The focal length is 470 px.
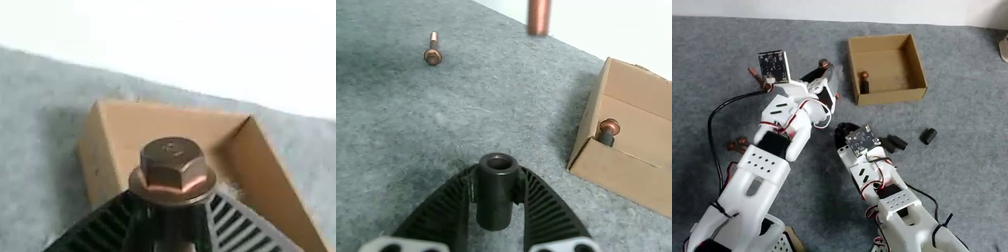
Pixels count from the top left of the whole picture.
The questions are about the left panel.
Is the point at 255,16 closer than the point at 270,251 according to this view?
No

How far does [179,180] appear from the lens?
10.7 cm

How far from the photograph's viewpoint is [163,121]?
385mm

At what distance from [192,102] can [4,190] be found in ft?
0.731

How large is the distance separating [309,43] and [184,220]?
0.413 m

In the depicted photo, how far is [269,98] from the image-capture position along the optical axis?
0.532 metres

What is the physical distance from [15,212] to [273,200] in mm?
202

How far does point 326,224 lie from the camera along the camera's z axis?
44.0 cm

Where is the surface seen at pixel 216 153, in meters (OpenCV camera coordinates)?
(0.046, 0.025, 0.440)

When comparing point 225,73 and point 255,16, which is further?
point 225,73

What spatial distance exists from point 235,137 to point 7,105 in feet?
0.653

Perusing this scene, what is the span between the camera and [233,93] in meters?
0.513

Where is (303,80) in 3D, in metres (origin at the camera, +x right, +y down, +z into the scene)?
(0.152, -0.051, 0.520)

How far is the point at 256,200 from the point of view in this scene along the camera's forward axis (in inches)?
15.92

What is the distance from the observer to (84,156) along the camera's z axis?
356 millimetres

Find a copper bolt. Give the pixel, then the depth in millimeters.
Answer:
(172, 174), 107 millimeters

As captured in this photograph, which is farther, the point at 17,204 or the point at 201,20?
the point at 201,20

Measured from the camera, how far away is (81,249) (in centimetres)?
10.2
